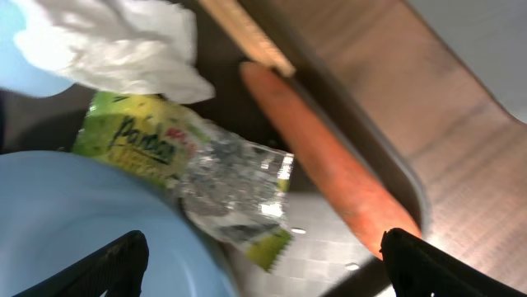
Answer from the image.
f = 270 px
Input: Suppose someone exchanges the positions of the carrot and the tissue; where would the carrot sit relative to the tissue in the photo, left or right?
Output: Left
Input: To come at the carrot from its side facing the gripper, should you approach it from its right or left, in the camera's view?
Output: Left
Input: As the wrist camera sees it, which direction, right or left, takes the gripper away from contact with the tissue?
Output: Right
